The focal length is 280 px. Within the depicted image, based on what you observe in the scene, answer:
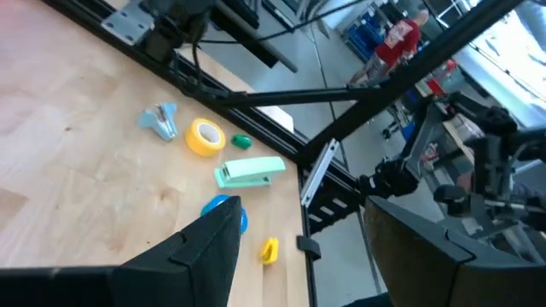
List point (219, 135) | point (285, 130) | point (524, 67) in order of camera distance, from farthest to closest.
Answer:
point (524, 67) > point (285, 130) > point (219, 135)

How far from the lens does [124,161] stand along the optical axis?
0.340 metres

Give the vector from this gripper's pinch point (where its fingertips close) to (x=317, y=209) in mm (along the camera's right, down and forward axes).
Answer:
(100, 118, 608)

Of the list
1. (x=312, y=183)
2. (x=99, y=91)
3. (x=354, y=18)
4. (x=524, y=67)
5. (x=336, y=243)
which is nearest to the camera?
(x=99, y=91)

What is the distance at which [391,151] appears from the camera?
13.488 feet

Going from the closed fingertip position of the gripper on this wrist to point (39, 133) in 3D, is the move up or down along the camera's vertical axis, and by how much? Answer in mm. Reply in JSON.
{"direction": "up", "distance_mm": 44}

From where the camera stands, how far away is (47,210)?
25.8 centimetres

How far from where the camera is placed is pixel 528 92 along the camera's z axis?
3.952m

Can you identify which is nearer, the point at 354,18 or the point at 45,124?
the point at 45,124

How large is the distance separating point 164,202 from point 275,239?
172 mm

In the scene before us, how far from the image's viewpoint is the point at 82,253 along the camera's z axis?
257mm

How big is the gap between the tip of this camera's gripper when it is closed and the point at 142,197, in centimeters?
27.9

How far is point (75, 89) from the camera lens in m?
0.350

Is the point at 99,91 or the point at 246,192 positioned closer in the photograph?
the point at 99,91

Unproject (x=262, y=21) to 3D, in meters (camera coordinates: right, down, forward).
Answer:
(-0.039, -0.407, 0.830)

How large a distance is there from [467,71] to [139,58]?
17.639 ft

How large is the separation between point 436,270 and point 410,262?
0.010 metres

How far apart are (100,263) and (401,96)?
0.513 meters

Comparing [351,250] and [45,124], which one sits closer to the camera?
[45,124]

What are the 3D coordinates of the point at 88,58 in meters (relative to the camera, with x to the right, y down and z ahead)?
(-0.269, -0.141, 0.393)

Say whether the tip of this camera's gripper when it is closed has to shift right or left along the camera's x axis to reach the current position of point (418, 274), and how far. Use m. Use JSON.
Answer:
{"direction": "right", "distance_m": 0.027}

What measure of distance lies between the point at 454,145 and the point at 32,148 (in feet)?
13.760

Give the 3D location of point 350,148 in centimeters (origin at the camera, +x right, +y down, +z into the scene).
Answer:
(89.4, -9.3, 330.1)

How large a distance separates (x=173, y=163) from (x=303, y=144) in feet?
1.089

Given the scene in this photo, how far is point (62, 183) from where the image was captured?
0.917 ft

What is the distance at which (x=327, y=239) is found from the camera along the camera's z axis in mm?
2017

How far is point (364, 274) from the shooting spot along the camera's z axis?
81.77 inches
